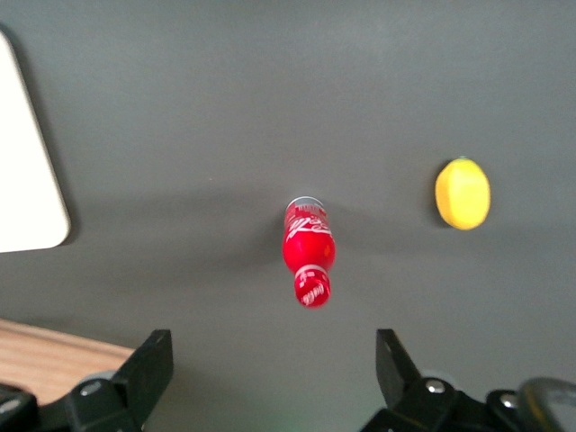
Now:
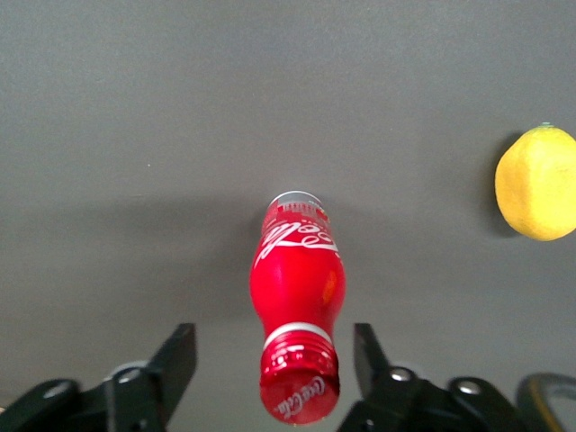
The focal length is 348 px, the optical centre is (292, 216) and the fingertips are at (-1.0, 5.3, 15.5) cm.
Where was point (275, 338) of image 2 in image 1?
[299, 272]
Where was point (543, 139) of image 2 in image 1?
[459, 166]
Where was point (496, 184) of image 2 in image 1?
[436, 193]
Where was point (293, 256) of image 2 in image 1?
[307, 237]
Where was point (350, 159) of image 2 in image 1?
[340, 176]
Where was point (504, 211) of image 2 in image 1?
[439, 210]
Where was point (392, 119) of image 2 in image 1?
[367, 150]
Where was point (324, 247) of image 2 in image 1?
[324, 232]
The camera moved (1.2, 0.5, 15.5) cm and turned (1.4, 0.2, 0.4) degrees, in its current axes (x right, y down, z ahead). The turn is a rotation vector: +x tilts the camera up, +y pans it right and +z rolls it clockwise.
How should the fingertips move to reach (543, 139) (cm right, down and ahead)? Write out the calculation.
In image 1: (459, 166)
Lens distortion: small
Corrected for the turn = (459, 166) rotated by (-1.4, -0.2, -0.4) degrees = (457, 174)
Shift in x = 457 − 543 = -86 px
Pixels from centre = 457 − 292 = 165 px
Depth = (focal length × move right − pixels from centre × move ahead) / shift = (348 × 1.2 − 165 × 15.5) / (-86) = (417.6 − 2557.5) / (-86) = -2139.9 / (-86) = 24.9 cm
Right of the camera ≈ 18.2 cm
Down from the camera ≈ -5.6 cm
From the fingertips = (right, down, depth) − fingertips = (18.2, -5.6, 24.9) − (-1.0, 5.3, 15.5) = (19.2, -10.9, 9.4) cm
Is that point where the fingertips would close? no
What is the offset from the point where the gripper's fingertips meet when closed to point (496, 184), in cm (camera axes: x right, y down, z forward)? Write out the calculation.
In image 1: (436, 193)
Lens distortion: small
Corrected for the turn = (436, 193) rotated by (-1.4, -0.2, -0.4) degrees = (434, 201)
Shift in x = 434 − 496 = -62 px
Pixels from centre = 434 − 292 = 142 px
Depth = (focal length × move right − pixels from centre × move ahead) / shift = (348 × 1.2 − 142 × 15.5) / (-62) = (417.6 − 2201) / (-62) = -1783.4 / (-62) = 28.8 cm
Right of the camera ≈ 17.1 cm
Down from the camera ≈ -2.7 cm
From the fingertips = (right, down, depth) − fingertips = (17.1, -2.7, 28.8) − (-1.0, 5.3, 15.5) = (18.1, -8.0, 13.3) cm
Is that point where the fingertips would close? no
